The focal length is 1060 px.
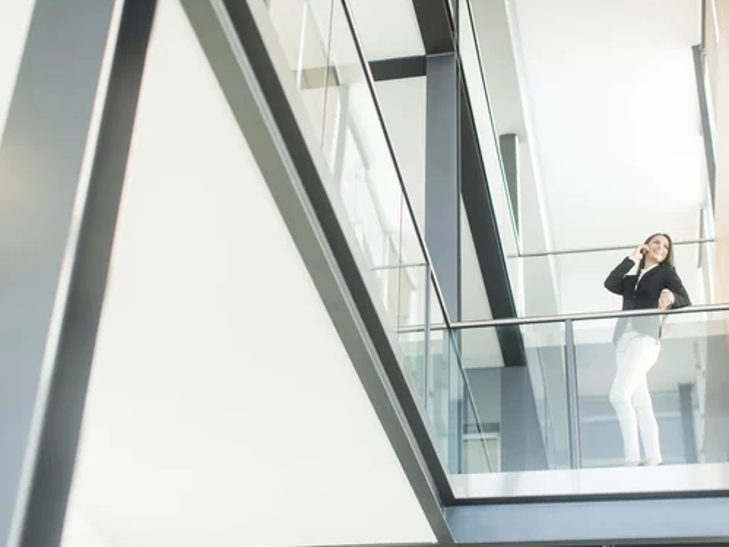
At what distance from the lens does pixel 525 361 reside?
6227mm

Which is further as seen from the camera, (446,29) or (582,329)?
(446,29)

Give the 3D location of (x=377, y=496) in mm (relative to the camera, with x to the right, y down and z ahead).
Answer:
(66, 1110, 5285)

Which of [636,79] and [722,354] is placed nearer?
[722,354]

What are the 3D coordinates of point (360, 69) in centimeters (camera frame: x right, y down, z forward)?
(-2, -82, 424)

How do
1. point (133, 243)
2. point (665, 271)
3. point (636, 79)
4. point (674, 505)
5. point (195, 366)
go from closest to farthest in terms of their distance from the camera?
point (133, 243) < point (195, 366) < point (674, 505) < point (665, 271) < point (636, 79)

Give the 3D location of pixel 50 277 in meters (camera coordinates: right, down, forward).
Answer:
(-0.58, 0.01, 1.95)

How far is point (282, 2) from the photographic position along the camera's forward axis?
3401 millimetres

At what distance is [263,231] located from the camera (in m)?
3.34

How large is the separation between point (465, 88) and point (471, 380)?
2982 mm

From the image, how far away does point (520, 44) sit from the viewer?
35.9 feet

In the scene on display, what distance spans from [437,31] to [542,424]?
309cm

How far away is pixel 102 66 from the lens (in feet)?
7.17

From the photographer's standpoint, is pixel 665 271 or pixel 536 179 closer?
pixel 665 271

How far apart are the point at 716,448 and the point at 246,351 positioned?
2.93m

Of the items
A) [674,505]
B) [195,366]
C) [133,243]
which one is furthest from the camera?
[674,505]

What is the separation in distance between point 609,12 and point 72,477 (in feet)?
31.6

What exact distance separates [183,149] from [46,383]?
1228mm

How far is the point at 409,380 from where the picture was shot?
4.54 m

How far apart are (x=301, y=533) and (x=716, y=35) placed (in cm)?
459

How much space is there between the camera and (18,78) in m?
2.21

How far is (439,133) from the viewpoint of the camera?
23.9 ft

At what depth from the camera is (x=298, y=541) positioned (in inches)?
231
